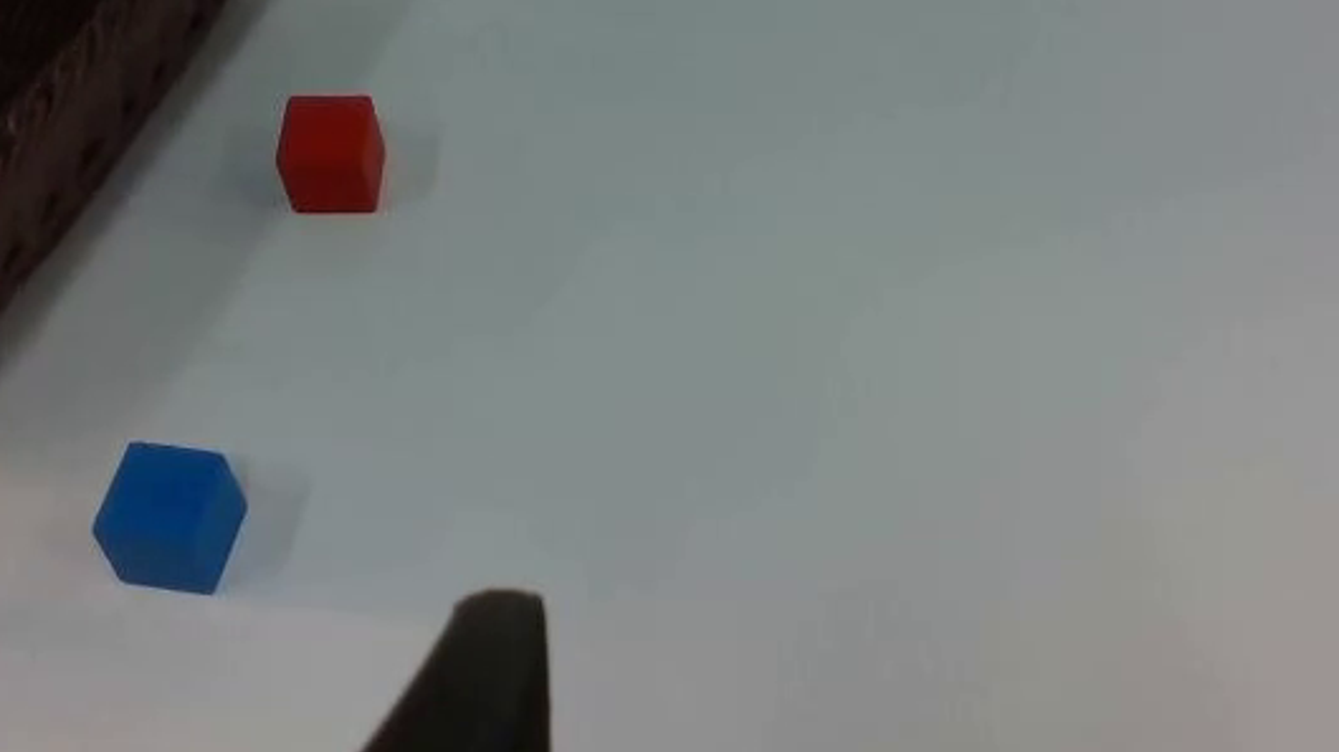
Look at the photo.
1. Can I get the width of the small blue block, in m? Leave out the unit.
0.038
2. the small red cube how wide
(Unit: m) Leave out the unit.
0.035
